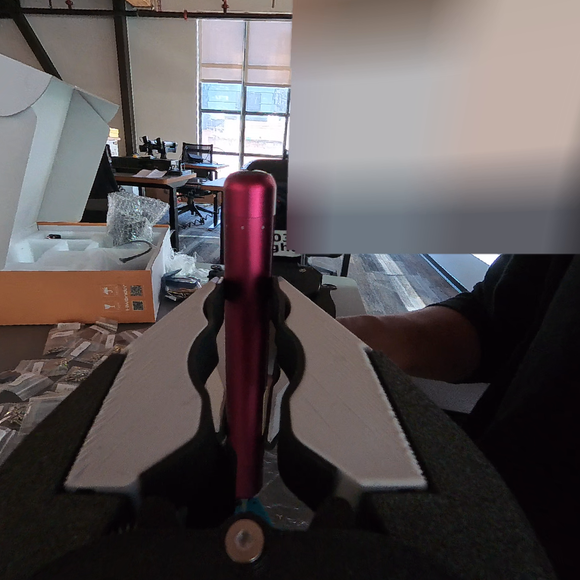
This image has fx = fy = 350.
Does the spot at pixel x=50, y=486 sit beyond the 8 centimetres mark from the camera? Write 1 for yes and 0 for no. 0
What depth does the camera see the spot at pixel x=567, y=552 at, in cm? 21.6 centimetres
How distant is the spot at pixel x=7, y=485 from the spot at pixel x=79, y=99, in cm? 80.6 centimetres
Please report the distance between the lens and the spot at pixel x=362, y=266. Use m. 3.674 metres
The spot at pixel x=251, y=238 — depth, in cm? 13.1 centimetres
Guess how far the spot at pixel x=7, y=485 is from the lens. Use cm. 5.4 centimetres
